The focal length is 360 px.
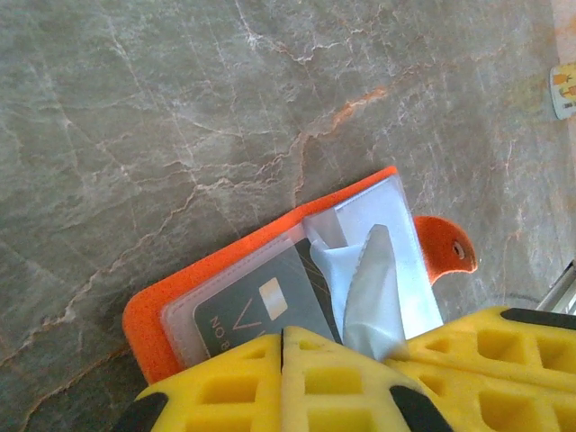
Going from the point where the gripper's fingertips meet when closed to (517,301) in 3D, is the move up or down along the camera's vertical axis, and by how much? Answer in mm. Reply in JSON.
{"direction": "down", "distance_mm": 40}

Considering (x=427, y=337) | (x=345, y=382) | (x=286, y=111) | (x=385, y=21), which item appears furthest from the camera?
(x=385, y=21)

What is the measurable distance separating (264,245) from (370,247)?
0.03 m

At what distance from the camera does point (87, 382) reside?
8.6cm

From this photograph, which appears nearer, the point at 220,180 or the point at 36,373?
the point at 36,373

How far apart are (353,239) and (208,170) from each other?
6.3 cm

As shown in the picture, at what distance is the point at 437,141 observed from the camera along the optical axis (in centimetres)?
22.9

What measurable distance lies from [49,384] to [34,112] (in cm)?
6.4

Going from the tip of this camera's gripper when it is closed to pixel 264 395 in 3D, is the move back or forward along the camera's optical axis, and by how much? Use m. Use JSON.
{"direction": "back", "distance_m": 0.033}

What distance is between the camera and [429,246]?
0.19 m

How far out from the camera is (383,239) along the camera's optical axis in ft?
0.36

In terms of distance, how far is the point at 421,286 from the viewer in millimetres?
172

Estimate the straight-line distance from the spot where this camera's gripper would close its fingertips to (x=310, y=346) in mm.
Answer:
15

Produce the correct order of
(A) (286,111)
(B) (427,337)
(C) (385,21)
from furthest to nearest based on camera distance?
(C) (385,21), (A) (286,111), (B) (427,337)

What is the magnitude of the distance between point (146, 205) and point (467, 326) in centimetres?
9.6

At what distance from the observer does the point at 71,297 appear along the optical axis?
85 millimetres

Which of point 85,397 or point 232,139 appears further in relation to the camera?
point 232,139

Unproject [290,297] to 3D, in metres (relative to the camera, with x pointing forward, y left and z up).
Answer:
(0.113, -0.002, -0.026)

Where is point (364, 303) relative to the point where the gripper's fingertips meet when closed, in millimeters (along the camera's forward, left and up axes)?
(-2, -20, 12)

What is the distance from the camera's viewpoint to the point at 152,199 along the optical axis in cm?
10.1

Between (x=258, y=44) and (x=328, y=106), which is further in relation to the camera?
(x=328, y=106)

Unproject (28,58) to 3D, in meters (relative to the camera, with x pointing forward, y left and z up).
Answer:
(0.084, 0.061, 0.038)

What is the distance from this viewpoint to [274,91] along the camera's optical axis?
136 mm

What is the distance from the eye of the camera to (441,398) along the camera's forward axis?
74 mm

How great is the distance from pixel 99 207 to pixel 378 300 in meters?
0.08

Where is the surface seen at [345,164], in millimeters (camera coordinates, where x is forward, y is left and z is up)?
(162, -28, 24)

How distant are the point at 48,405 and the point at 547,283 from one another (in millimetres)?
457
